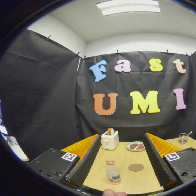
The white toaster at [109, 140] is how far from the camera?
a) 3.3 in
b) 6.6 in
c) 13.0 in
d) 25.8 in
d
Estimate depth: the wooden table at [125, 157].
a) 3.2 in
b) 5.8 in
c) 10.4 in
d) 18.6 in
d
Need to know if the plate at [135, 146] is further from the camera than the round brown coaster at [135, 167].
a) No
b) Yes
b
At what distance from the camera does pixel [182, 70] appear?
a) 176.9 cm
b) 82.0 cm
b
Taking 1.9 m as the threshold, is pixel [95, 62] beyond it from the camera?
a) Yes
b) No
b
